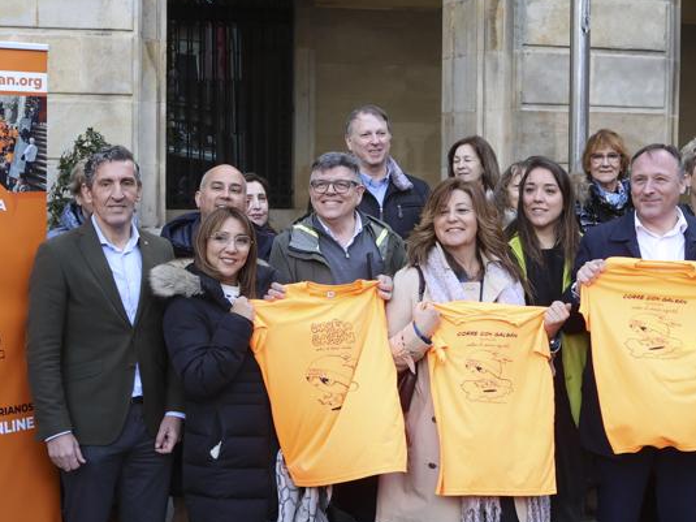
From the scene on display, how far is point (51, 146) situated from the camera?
9.20 meters

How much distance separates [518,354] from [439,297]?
39cm

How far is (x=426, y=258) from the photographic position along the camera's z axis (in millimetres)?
4949

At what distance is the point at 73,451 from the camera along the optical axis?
4.76 m

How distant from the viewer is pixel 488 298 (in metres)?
4.88

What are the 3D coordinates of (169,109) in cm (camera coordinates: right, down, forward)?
(-209, -177, 1468)

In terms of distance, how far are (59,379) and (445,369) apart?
1.48 metres

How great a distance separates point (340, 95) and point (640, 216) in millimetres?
10349

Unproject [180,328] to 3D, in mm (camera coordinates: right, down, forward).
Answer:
(-642, 261, 4768)

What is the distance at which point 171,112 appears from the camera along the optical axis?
14.8 metres

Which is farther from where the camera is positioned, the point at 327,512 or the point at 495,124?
the point at 495,124

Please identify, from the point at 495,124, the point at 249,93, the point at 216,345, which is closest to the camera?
the point at 216,345

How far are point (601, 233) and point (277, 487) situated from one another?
1.67 m

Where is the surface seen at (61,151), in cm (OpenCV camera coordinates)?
(-211, -81, 925)

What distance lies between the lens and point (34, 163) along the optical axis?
4924mm

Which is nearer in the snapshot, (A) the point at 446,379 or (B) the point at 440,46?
(A) the point at 446,379

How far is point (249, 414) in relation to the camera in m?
4.81

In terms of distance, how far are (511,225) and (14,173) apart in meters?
2.05

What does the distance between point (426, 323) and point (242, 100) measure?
35.1 ft

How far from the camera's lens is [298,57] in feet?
49.3

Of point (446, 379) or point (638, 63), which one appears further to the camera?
point (638, 63)

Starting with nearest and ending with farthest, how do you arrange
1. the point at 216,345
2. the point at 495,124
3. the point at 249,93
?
the point at 216,345
the point at 495,124
the point at 249,93

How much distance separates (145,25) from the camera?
31.3 feet
